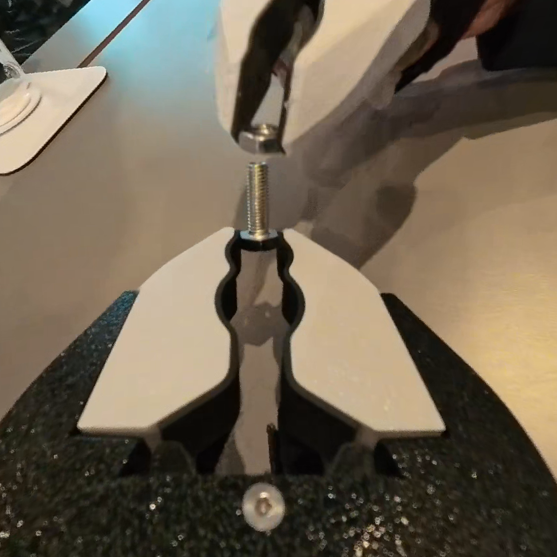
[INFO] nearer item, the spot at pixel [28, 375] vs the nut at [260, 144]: The nut at [260, 144]
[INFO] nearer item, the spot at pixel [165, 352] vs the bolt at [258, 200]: The spot at pixel [165, 352]
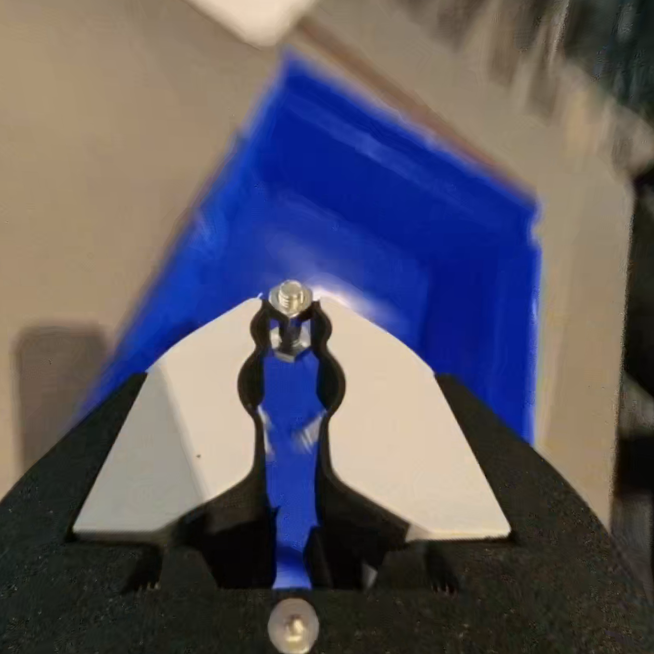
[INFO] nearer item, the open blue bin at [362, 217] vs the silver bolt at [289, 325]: The silver bolt
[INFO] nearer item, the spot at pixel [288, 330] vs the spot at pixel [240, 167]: The spot at pixel [288, 330]
